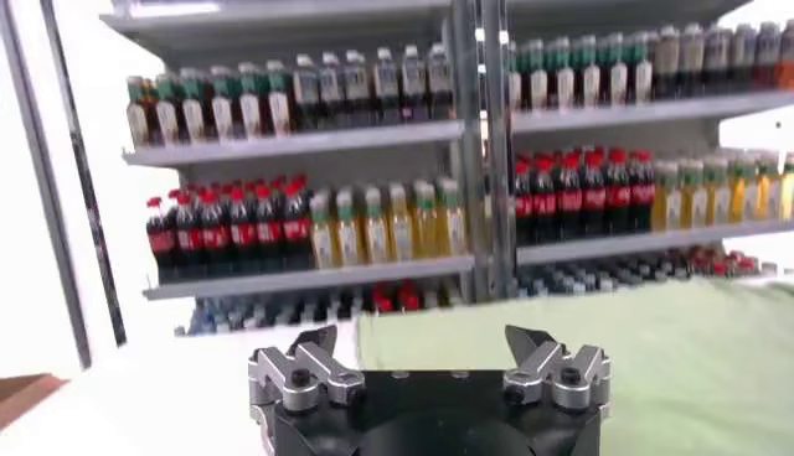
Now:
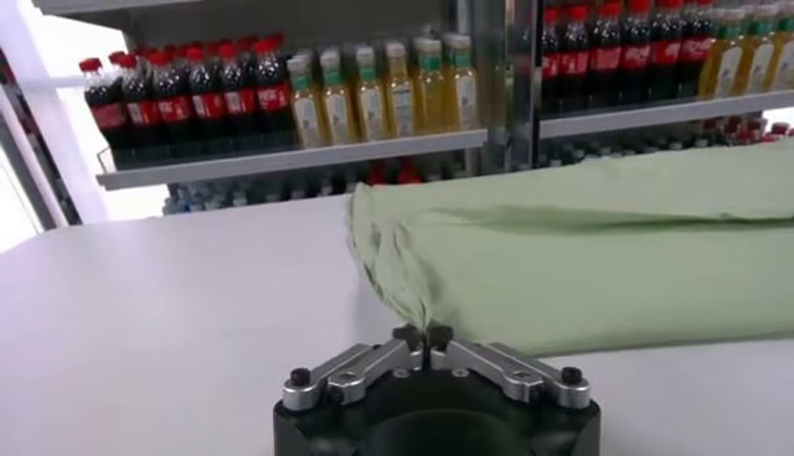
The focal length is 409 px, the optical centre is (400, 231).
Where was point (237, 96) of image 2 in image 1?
[267, 227]
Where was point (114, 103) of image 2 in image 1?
[168, 231]
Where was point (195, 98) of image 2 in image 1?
[233, 228]
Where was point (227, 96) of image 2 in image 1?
[259, 227]
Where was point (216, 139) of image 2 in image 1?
[246, 261]
